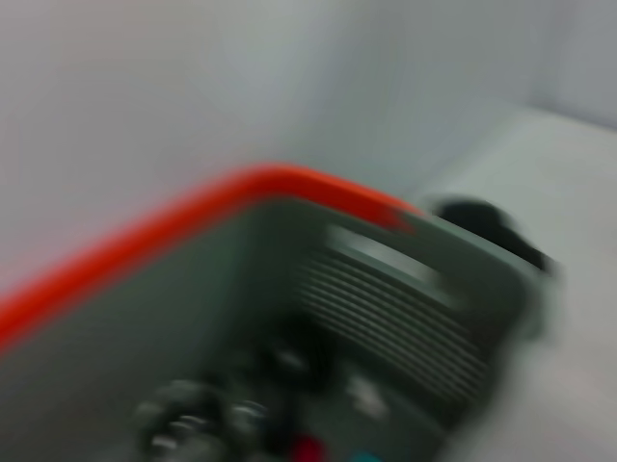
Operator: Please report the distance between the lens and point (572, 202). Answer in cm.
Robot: Approximately 71.1 cm.
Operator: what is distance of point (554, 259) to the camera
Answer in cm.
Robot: Around 63.1 cm.
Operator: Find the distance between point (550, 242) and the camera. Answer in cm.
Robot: Around 65.1 cm.
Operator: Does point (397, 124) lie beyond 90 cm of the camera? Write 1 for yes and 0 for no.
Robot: 0
